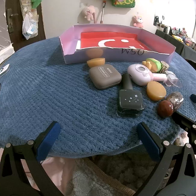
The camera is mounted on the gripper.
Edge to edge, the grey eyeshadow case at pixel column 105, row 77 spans 4.9 centimetres.
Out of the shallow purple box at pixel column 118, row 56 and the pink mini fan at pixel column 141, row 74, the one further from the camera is the shallow purple box.
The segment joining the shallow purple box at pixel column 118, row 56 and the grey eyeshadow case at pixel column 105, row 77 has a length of 8.5 centimetres.
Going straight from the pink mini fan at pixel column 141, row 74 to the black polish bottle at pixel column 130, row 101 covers 6.5 centimetres.
